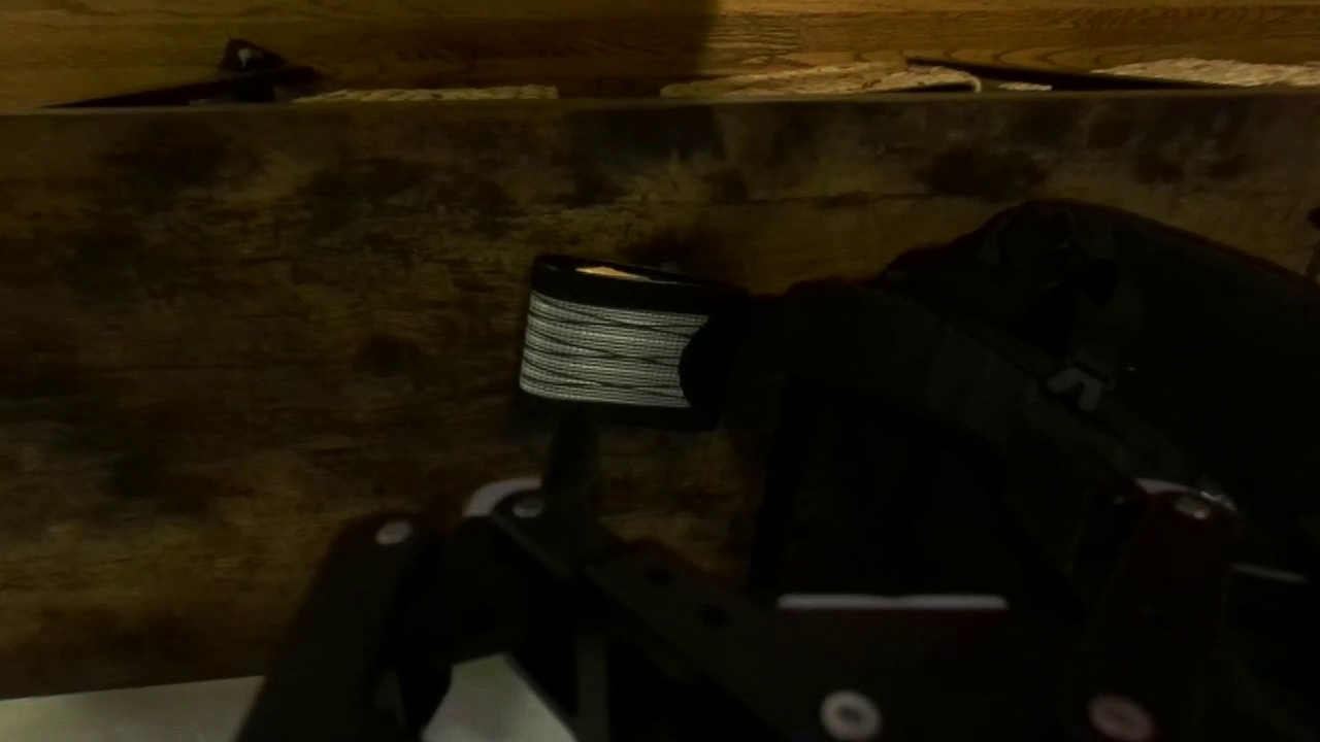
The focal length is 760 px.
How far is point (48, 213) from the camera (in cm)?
37.1
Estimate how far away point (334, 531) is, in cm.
45.9
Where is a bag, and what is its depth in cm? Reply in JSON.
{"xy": [1071, 299], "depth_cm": 33.3}
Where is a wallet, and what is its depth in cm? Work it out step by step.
Position in the image: (615, 355)
Edge pixels: (525, 320), (730, 357)
Apparent span = sqrt((730 - 525)^2 + (357 - 320)^2) = 208 px
Physical span ≈ 11.7 cm
Distance = focal length * physical span / apparent span = 760 * 11.7 / 208 = 42.8 cm
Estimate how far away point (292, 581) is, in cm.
47.0
